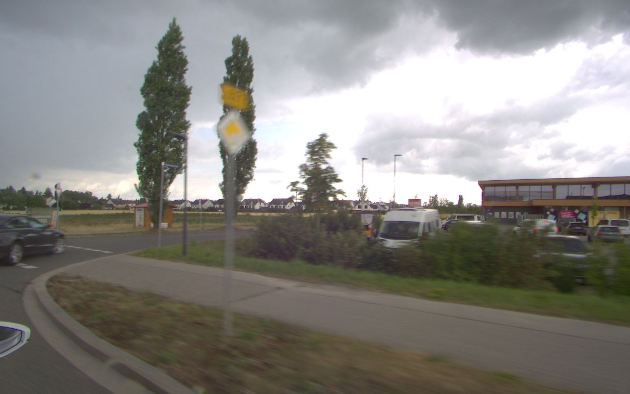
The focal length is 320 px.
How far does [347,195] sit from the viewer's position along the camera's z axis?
14.1 metres

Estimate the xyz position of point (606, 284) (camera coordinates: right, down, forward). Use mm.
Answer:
(7699, 2070, 8522)

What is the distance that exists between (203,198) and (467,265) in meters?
22.6

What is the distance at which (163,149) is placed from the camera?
22.9 metres

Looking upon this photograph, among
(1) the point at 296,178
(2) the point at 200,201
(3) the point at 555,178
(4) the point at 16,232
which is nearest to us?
(4) the point at 16,232

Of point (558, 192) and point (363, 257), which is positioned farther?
point (558, 192)

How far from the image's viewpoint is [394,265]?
11949mm

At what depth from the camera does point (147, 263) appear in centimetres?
976

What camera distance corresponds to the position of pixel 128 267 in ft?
29.0

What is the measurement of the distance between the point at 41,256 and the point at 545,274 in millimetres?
15022

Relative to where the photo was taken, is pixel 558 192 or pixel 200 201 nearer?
pixel 200 201

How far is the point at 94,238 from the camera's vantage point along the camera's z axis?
18855mm

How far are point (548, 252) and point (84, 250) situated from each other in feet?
52.3

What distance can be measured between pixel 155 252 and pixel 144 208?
67.2 ft

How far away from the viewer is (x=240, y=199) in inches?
1185

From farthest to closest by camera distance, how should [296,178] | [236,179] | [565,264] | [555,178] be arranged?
1. [555,178]
2. [236,179]
3. [296,178]
4. [565,264]

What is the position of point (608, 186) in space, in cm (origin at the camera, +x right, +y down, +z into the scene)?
(5027, -274, 5522)

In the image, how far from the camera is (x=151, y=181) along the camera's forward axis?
2445cm

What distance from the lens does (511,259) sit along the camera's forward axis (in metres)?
8.63

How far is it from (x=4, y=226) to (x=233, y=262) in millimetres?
6157

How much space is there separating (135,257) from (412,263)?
30.4 feet

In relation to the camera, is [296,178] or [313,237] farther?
[296,178]

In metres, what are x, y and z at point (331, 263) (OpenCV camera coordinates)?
(0.64, 2.27, 12.64)
